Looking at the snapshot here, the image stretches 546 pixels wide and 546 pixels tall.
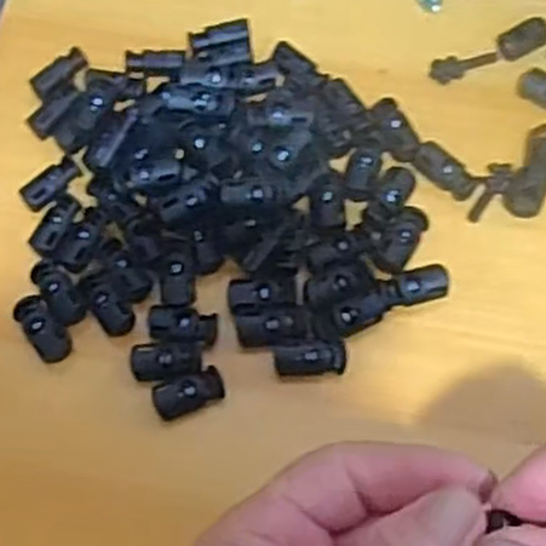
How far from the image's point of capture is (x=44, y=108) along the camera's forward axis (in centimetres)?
38.5

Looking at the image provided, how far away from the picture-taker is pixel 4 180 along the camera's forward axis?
37.2 cm

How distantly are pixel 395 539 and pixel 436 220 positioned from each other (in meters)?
0.174

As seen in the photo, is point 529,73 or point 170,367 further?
point 529,73

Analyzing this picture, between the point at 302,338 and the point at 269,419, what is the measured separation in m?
0.033

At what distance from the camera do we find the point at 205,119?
0.373 meters

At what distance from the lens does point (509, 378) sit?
340 mm

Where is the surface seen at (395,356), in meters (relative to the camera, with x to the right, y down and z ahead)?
(0.046, 0.032, 0.341)

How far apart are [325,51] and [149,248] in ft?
0.404

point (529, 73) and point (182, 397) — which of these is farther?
point (529, 73)

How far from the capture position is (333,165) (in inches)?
14.82

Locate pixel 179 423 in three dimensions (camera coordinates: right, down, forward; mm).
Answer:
(-35, 56, 329)

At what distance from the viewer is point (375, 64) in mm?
404

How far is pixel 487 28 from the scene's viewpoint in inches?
16.25

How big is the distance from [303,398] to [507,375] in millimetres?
77

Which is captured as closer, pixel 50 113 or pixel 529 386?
pixel 529 386

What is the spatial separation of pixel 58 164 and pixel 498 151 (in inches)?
7.14

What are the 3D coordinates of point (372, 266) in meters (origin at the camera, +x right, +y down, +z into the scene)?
(0.038, -0.002, 0.352)

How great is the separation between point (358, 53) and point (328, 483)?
224mm

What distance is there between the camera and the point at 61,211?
1.187 feet

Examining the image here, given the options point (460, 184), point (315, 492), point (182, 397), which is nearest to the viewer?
point (315, 492)

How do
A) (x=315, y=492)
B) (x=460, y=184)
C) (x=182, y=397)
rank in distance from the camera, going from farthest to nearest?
(x=460, y=184) > (x=182, y=397) > (x=315, y=492)

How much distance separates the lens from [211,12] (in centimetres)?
41.5
